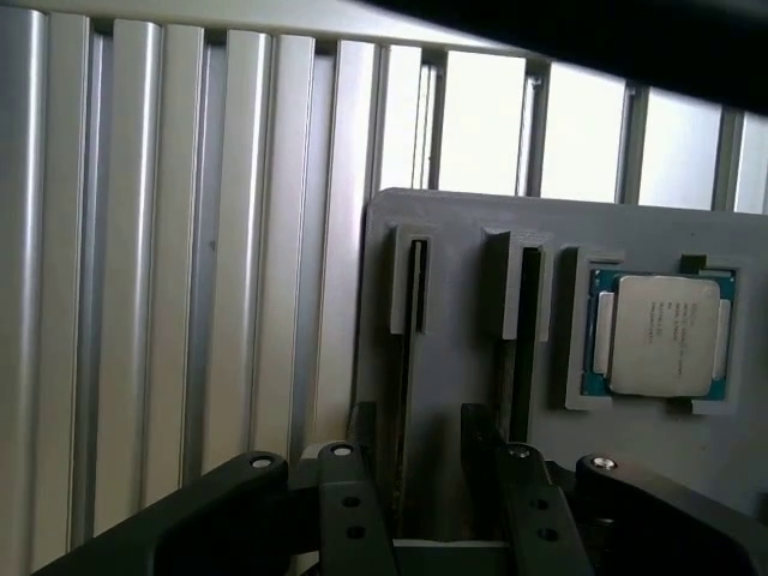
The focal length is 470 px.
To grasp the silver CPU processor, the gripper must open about 4.6 cm.
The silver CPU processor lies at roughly 16.4 cm from the camera.
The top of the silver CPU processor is 2.2 cm above the table.
